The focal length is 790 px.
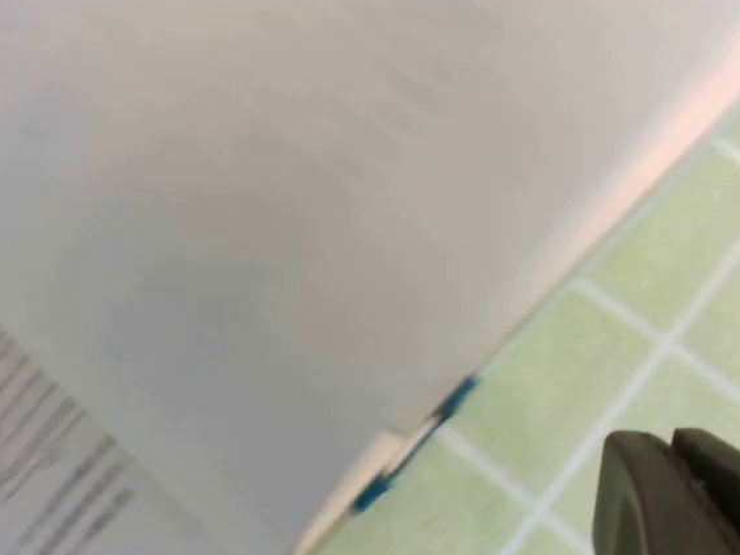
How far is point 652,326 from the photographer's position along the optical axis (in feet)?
0.702

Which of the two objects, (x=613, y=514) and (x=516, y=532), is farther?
(x=516, y=532)

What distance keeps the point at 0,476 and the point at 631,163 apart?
17.7 centimetres

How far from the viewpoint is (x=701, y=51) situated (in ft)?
0.674

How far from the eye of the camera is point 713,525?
8.4 cm

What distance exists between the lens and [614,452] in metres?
0.107

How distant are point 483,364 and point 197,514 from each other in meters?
0.084

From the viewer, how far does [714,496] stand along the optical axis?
0.092m

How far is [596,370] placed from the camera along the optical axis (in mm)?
213

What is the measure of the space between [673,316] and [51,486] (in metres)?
0.166

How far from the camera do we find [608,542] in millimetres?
109

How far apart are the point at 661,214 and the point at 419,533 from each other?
0.108 m

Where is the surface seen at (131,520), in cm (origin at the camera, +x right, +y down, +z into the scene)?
(-5.9, 6.0, 19.4)

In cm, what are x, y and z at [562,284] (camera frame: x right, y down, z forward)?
(5.0, 0.2, 20.8)

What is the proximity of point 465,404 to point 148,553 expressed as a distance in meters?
0.089

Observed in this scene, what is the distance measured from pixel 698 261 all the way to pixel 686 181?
23mm

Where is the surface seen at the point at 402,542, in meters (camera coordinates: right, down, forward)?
(0.008, 0.069, 0.207)

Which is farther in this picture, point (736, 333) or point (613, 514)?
point (736, 333)

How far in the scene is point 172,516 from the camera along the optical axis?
7.67 inches

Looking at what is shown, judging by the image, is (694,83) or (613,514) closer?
(613,514)

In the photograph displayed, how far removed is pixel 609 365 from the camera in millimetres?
213
